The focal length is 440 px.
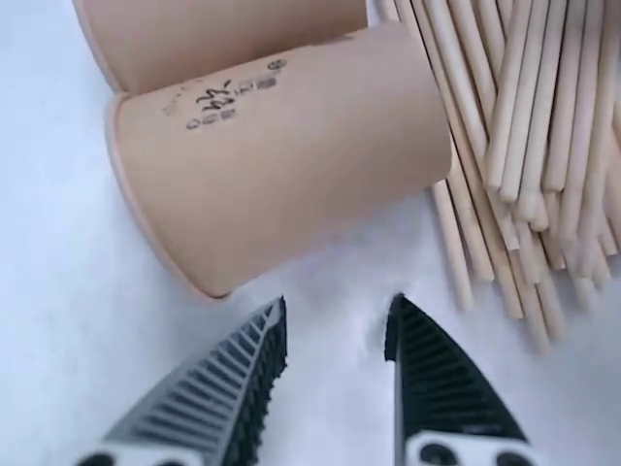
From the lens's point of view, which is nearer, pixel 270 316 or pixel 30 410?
pixel 270 316

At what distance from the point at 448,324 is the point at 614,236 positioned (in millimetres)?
53

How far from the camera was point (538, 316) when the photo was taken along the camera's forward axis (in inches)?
5.14

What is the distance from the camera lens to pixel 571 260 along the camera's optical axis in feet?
0.407

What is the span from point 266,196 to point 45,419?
5.45 inches

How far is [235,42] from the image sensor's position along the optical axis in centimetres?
12.6

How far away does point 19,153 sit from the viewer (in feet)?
0.625

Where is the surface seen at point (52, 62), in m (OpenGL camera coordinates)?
(-0.108, 0.072, -0.193)

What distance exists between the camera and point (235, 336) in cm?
11.4

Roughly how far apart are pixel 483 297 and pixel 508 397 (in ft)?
0.101

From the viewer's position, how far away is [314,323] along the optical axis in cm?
15.2

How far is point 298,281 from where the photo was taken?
0.508ft

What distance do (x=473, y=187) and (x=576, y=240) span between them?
0.104 feet

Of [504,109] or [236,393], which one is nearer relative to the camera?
[236,393]

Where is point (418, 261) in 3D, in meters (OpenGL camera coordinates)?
(0.039, -0.011, -0.146)

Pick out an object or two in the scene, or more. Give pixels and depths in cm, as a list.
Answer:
- chopsticks (515, 147): 12.7 cm

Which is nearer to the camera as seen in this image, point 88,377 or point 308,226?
point 308,226

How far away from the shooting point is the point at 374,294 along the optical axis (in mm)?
149
